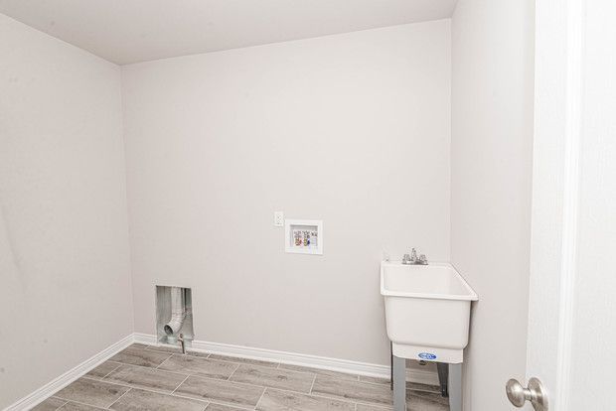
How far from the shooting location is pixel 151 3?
5.44 feet

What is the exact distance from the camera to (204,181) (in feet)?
7.65

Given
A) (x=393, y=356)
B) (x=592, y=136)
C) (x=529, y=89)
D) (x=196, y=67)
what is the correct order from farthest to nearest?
(x=196, y=67), (x=393, y=356), (x=529, y=89), (x=592, y=136)

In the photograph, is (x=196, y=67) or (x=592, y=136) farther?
(x=196, y=67)

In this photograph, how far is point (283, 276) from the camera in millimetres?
2213

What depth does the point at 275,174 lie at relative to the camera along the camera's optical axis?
218cm

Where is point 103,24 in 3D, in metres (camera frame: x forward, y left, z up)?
(1.86, 1.37, 1.22)

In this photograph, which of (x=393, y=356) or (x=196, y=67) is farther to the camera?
(x=196, y=67)

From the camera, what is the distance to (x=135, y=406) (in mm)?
1789

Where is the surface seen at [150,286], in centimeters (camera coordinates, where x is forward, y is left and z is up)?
(252, 143, -74)

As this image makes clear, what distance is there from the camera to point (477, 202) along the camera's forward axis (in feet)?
4.33

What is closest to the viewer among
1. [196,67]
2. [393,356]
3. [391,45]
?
[393,356]

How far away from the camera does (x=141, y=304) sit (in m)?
2.55

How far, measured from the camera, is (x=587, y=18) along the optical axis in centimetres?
45

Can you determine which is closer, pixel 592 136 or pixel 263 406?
pixel 592 136

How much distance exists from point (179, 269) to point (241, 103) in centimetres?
152

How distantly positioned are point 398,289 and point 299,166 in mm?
1134

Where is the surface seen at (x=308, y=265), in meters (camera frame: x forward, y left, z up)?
(2.16, 0.00, -0.47)

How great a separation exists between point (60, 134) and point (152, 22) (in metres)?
1.05

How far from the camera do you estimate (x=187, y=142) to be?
7.73ft

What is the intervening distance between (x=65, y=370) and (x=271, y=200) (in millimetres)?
1946

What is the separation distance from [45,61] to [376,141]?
7.80 feet

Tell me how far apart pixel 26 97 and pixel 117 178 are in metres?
0.80
